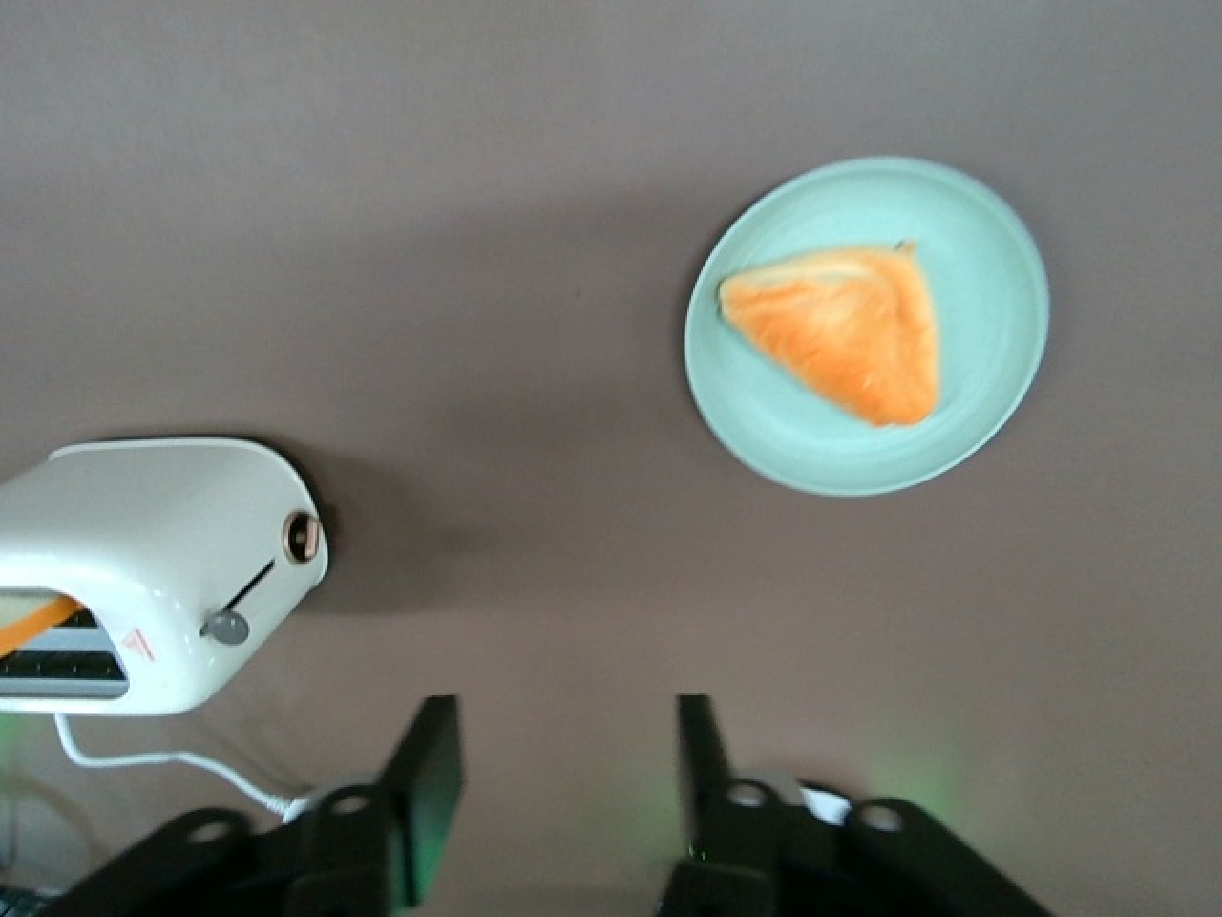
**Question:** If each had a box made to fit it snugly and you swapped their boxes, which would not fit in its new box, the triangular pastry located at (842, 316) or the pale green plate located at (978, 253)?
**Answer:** The pale green plate

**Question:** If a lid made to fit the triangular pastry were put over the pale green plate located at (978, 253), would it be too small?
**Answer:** Yes

